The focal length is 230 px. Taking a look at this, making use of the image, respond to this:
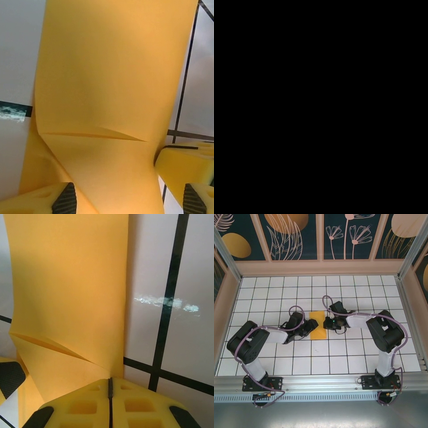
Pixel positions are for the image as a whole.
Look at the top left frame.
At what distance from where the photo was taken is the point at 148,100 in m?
0.135

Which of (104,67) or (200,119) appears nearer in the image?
(104,67)

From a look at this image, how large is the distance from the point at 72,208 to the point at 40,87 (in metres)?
0.049

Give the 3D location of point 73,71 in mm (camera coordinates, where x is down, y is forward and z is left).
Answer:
(-15, 97, 14)

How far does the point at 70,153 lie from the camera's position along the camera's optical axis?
10.1 cm

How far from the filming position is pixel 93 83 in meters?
0.105

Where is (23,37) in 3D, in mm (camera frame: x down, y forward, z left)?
(-24, 81, 28)

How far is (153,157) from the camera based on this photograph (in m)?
0.146

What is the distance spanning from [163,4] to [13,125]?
108mm

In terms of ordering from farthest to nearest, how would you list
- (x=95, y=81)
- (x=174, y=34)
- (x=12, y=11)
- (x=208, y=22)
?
1. (x=208, y=22)
2. (x=174, y=34)
3. (x=95, y=81)
4. (x=12, y=11)

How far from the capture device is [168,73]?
0.148 meters

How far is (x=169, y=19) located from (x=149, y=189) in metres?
0.108

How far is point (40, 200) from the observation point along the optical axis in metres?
0.076

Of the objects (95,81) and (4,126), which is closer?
(4,126)

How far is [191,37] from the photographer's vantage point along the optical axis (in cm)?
16.5

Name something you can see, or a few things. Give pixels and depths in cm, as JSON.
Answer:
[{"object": "creased sheet", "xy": [116, 72], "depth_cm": 11.4}]

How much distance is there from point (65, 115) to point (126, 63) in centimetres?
4.3

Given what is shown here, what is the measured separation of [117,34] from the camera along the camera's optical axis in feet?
0.366
